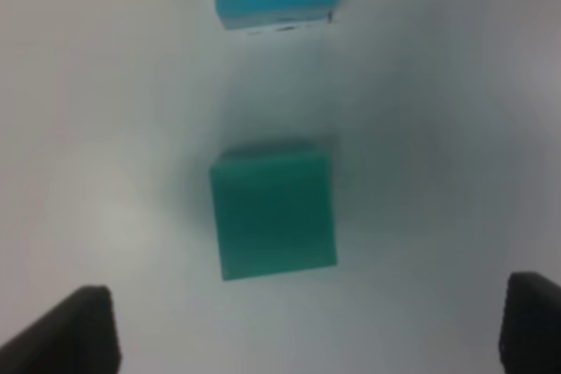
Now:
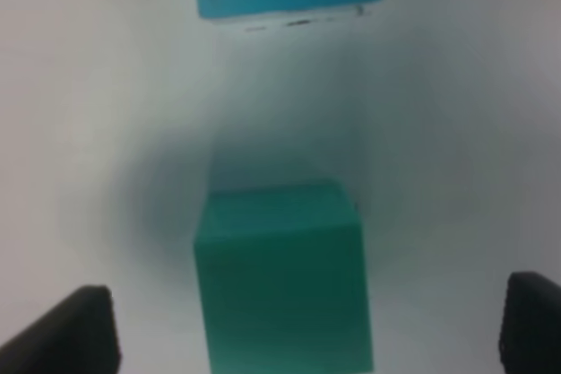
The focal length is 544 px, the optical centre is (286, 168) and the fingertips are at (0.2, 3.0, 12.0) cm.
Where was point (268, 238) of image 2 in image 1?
[262, 165]
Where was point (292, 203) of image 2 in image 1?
[281, 153]
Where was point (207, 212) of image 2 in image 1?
[221, 158]
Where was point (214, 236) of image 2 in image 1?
[224, 165]
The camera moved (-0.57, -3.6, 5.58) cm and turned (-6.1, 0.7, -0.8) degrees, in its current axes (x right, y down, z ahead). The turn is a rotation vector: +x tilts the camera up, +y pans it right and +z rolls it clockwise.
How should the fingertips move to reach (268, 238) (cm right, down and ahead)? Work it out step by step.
Match in image 1: (262, 165)
Lens distortion: small
With the camera's turn undone = (262, 165) rotated by (6.1, -0.7, 0.8) degrees = (256, 106)
Disparity in y = 106 - 238 = -132 px
Pixels from centre = 106 - 168 = -62 px
Depth = (focal length * move down - pixels from centre * move ahead) / disparity = (544 * (-3.6) - (-62) * 5.58) / (-132) = (-1958.4 - (-345.96)) / (-132) = -1612.44 / (-132) = 12.2 cm
Right of the camera = (x - centre x) * depth / focal length = (268 - 286) * 12.2 / 544 = -0.4 cm
Down from the camera = (y - centre y) * depth / focal length = (238 - 168) * 12.2 / 544 = 1.6 cm
Offset = (right, down, depth) - fingertips = (-0.4, 1.6, 12.2) - (0.2, 3.0, 12.0) = (-0.6, -1.4, 0.2) cm
Would closing now pinch that exact spot? maybe
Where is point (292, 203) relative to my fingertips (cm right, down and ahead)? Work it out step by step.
Match in image 1: (281, 153)
Lens distortion: small
With the camera's turn undone = (281, 153) rotated by (6.1, -0.7, 0.8) degrees = (275, 95)
Disparity in y = 95 - 203 = -108 px
Pixels from centre = 95 - 168 = -73 px
Depth = (focal length * move down - pixels from centre * move ahead) / disparity = (544 * (-3.6) - (-73) * 5.58) / (-108) = (-1958.4 - (-407.34)) / (-108) = -1551.06 / (-108) = 14.4 cm
Right of the camera = (x - centre x) * depth / focal length = (292 - 286) * 14.4 / 544 = 0.2 cm
Down from the camera = (y - centre y) * depth / focal length = (203 - 168) * 14.4 / 544 = 0.9 cm
Offset = (right, down, depth) - fingertips = (0.2, 0.9, 14.4) - (0.2, 3.0, 12.0) = (0.0, -2.1, 2.4) cm
Would closing now pinch that exact spot? no
